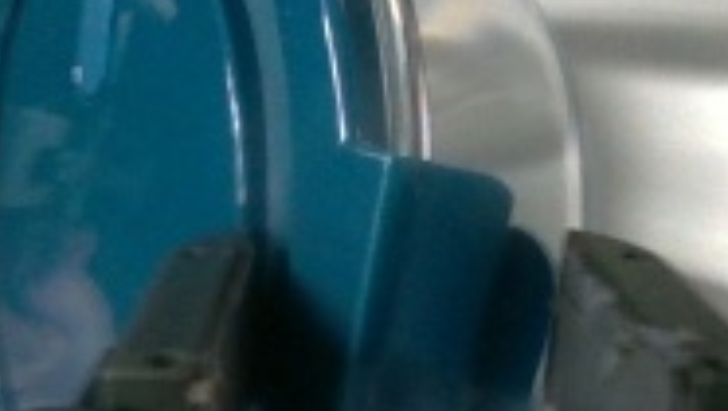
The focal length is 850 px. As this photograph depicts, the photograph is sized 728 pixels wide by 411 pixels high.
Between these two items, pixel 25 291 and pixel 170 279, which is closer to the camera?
pixel 170 279

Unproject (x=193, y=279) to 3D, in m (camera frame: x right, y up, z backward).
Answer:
(-0.017, -0.007, -0.083)

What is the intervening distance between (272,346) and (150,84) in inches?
2.27

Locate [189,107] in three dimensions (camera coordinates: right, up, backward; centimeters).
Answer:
(-2.4, 1.3, -11.7)

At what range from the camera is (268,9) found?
0.316ft

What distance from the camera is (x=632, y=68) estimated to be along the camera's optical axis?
19.1cm

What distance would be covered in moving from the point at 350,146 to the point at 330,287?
0.014m

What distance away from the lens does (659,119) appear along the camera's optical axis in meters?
0.178

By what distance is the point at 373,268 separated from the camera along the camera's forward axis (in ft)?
0.267

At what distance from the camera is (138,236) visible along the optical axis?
0.144 m

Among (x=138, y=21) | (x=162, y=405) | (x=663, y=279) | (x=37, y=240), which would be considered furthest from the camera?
(x=37, y=240)

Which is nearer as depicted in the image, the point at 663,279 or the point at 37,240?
the point at 663,279

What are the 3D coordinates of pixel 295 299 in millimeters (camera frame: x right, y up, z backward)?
(-7, -10, -90)

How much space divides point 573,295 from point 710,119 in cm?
9.3

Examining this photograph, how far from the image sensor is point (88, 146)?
0.163 meters

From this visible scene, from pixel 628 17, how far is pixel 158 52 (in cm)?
11.9

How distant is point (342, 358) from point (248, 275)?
0.042 ft

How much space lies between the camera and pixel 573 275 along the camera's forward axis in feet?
0.307

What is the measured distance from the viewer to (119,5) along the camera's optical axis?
0.485ft

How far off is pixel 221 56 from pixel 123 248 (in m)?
0.063

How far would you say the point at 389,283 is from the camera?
8.2 centimetres

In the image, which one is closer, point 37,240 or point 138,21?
point 138,21

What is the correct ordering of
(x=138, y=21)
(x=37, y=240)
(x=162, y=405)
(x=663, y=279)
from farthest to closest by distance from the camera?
(x=37, y=240) > (x=138, y=21) > (x=663, y=279) > (x=162, y=405)
